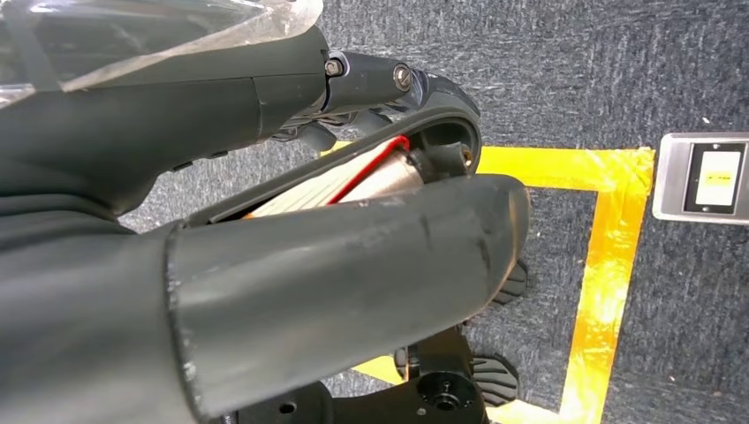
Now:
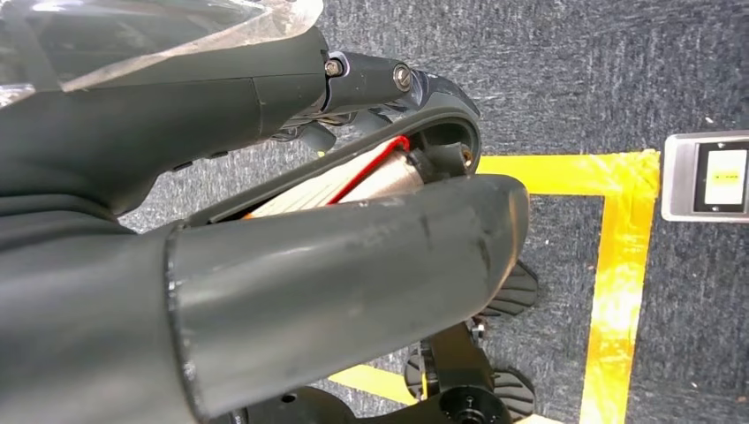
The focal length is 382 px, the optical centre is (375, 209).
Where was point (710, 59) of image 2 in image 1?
[711, 58]
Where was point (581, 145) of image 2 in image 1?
[578, 139]
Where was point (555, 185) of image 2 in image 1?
[549, 179]
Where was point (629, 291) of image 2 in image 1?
[616, 285]
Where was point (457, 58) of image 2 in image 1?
[459, 46]
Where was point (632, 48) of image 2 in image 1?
[635, 43]
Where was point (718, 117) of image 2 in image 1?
[715, 117]
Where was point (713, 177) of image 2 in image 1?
[706, 177]
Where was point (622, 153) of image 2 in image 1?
[617, 149]
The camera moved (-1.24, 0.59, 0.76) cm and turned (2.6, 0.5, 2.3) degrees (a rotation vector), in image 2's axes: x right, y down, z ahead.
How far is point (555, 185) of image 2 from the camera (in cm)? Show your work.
In image 1: (549, 179)
Lens distortion: small
With the camera's turn undone = (549, 179) rotated by (-2.6, -0.5, -2.3) degrees = (544, 190)
Disparity in x = 544 - 555 = -11 px
Pixels from centre = 544 - 375 = 169 px
Depth = (focal length * move right - pixels from centre * move ahead) / disparity = (382 * (-1.24) - 169 * 0.76) / (-11) = (-473.68 - 128.44) / (-11) = -602.12 / (-11) = 54.7 cm
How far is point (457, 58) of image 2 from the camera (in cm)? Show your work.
In image 1: (459, 46)
Lens distortion: small
With the camera's turn undone = (459, 46) rotated by (-2.6, -0.5, -2.3) degrees = (448, 63)
Disparity in x = 448 - 457 = -9 px, too small to triangulate
Estimated depth ~ 58.9 cm
